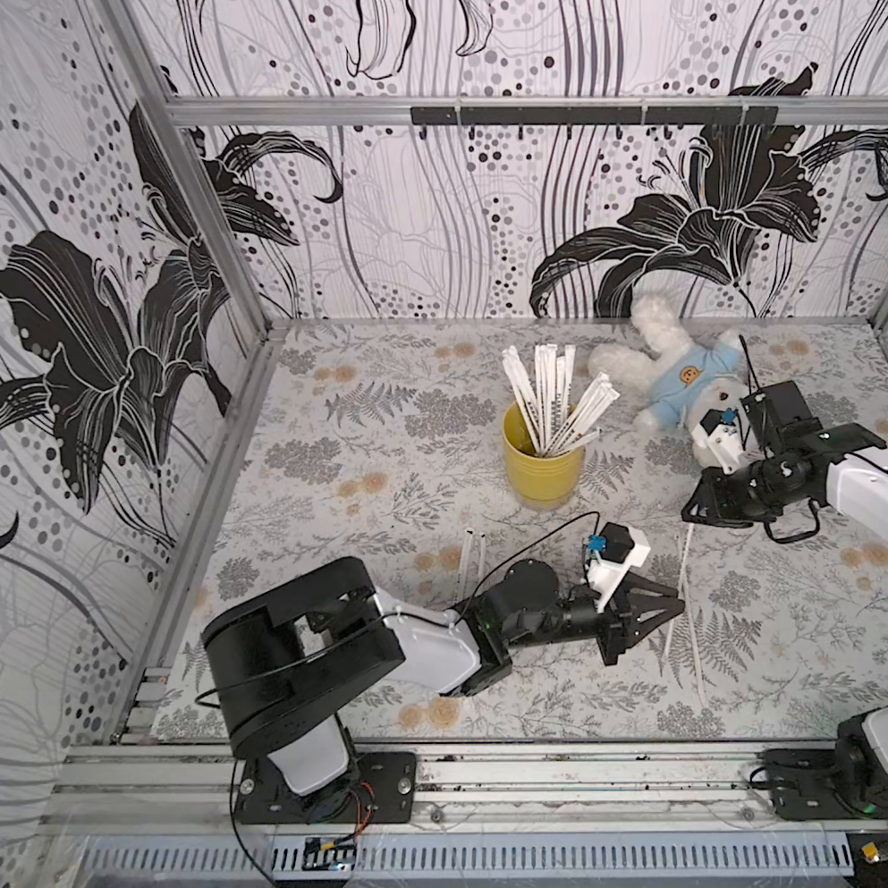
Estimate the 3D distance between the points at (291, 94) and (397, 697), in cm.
83.5
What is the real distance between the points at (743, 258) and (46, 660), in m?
1.168
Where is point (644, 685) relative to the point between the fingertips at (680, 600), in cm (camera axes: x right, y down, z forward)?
-3.0, 13.3, 7.7
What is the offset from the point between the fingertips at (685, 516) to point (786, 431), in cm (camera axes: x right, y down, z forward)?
7.2, -12.4, -16.2
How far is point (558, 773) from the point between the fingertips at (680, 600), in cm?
25.0
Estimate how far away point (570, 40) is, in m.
0.887
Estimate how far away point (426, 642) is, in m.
0.555
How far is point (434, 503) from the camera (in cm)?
100.1
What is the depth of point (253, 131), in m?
0.984
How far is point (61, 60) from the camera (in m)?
0.754
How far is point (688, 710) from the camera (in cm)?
80.9
